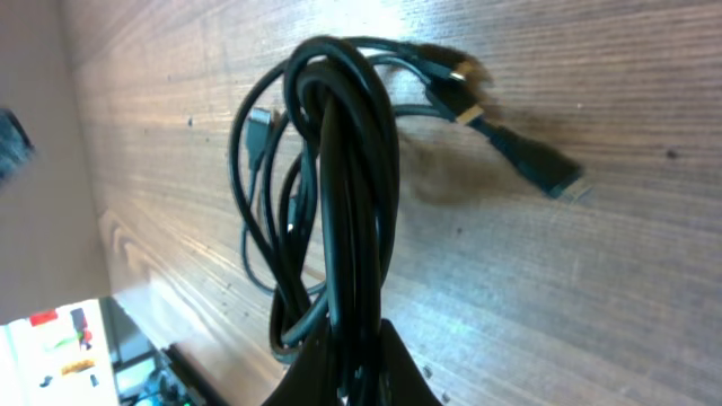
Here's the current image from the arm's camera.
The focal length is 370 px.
**For pixel (102, 376) and pixel (106, 222), whose distance to the camera is larger?**
Pixel (102, 376).

**Tell me how far into the scene pixel (600, 347) sits, measured from the camera. Measure in inches.**
About 6.0in.

**Find the depth of pixel (137, 232). Measure in inches.**
About 24.3in.

**Estimate depth: pixel (135, 99). Measure in inches.**
About 19.6in.

